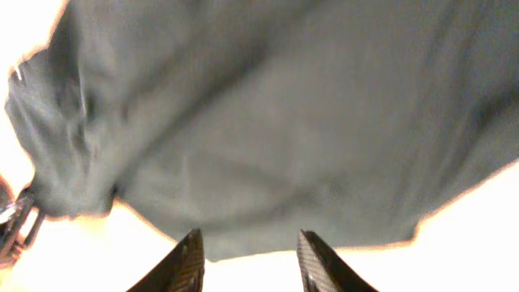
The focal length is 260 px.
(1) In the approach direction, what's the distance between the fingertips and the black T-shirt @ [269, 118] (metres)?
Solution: 0.118 m.
